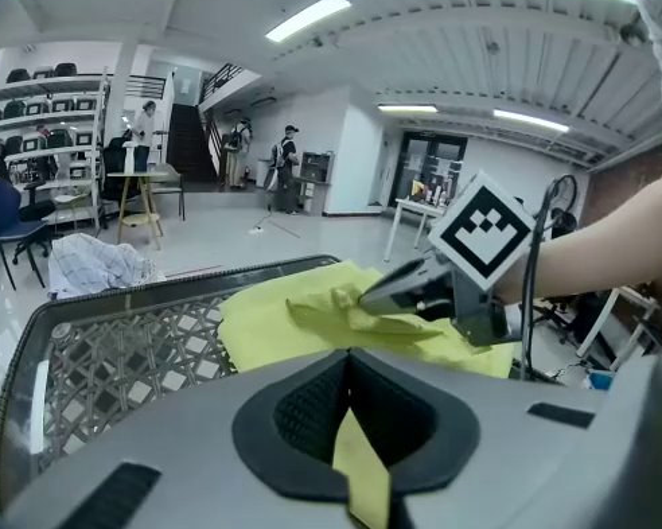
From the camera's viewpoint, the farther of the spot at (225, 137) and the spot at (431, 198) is the spot at (225, 137).
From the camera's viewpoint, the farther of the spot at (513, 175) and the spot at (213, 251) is the spot at (513, 175).
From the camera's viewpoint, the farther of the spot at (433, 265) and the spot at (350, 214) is the spot at (350, 214).
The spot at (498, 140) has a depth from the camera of 3.2 m.
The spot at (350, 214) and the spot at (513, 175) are 3.9 m apart.
